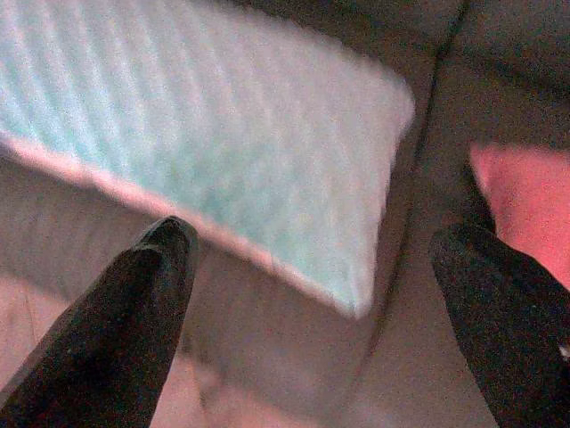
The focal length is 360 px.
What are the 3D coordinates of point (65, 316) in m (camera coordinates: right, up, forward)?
(-0.039, -0.019, 0.063)

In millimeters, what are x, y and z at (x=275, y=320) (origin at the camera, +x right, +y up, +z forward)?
(-7, -85, 275)

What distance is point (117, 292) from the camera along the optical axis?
0.212ft

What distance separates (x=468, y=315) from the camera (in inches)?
3.25

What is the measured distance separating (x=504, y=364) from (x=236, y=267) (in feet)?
0.756

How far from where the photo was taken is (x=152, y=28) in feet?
0.850

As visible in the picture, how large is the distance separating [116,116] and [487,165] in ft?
1.102

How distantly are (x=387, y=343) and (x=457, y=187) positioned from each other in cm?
19.1

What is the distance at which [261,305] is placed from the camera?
0.277m

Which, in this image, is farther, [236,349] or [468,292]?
[236,349]

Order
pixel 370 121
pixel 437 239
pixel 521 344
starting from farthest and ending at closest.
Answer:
pixel 370 121, pixel 437 239, pixel 521 344

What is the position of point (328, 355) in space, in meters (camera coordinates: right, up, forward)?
(0.033, -0.110, 0.271)

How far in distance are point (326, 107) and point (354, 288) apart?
131 millimetres

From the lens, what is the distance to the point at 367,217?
24.4 cm

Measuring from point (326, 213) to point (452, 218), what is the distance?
18.5 centimetres

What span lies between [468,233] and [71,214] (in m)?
0.285

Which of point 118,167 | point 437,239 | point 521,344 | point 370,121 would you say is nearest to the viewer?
point 521,344

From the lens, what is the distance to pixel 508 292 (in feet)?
0.224

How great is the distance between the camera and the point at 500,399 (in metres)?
0.072

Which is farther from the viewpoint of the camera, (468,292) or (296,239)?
(296,239)

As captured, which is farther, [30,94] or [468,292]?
[30,94]

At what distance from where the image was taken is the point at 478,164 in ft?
1.183

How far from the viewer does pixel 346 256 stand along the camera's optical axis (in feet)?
0.764
